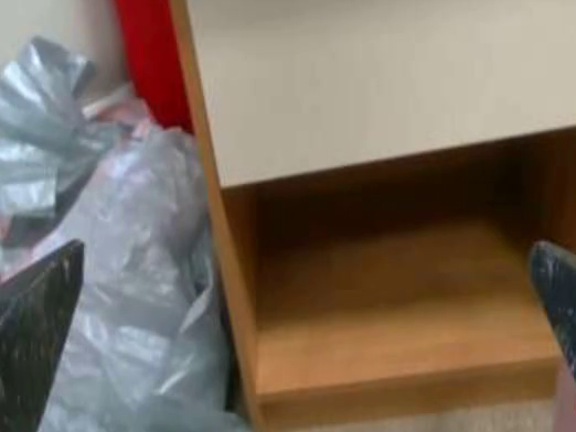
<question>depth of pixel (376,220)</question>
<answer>76.6 cm</answer>
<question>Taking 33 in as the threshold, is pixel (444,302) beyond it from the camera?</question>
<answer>no</answer>
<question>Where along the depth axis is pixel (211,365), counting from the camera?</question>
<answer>58.8 cm</answer>
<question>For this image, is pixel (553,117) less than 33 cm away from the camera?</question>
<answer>no</answer>
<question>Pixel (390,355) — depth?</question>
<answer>61.1 cm</answer>
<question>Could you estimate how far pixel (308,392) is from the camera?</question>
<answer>59.8 cm</answer>
